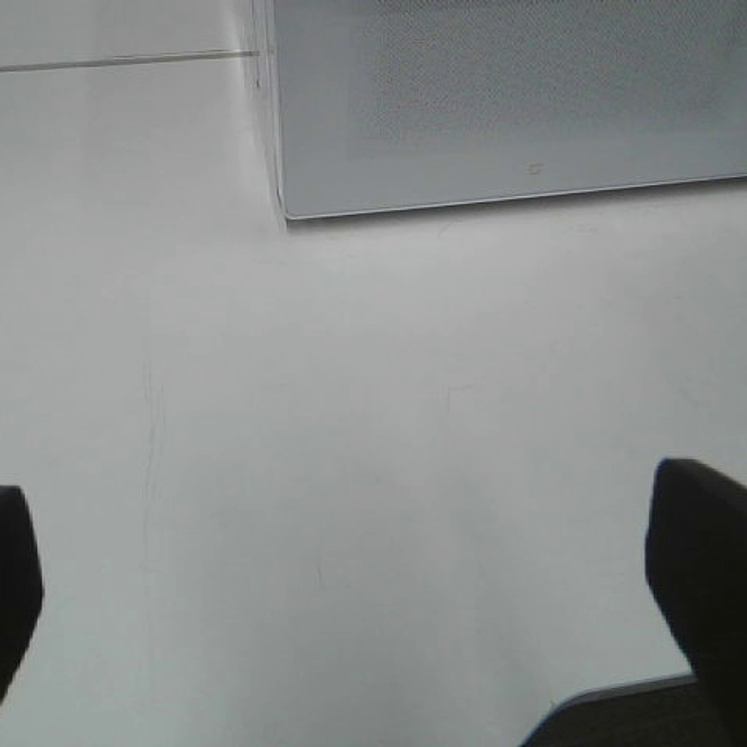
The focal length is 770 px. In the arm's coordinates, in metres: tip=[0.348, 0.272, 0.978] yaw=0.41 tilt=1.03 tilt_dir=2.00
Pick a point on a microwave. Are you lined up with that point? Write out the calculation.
Microwave: at (539, 94)
Going straight down, the gripper lands: below the image
Error right in the image ≈ 0.119 m
Error up in the image ≈ 0.366 m
Image right, in the arm's axes = (cos(yaw), sin(yaw)) = (cos(0.41), sin(0.41)) = (0.917, 0.399)
Image up, in the arm's axes = (-sin(yaw), cos(yaw)) = (-0.399, 0.917)
Move = error right × image right + error up × image up = 0.119 × (0.917, 0.399) + 0.366 × (-0.399, 0.917) = (-0.037, 0.383) m
New position = tip + move = (0.348, 0.272) + (-0.037, 0.383) = (0.311, 0.655) m
Distance to move = √((-0.037)² + 0.383²) = 0.385 m
Lined up (within 0.02 m)? 0.385 ≥ 0.02, so no
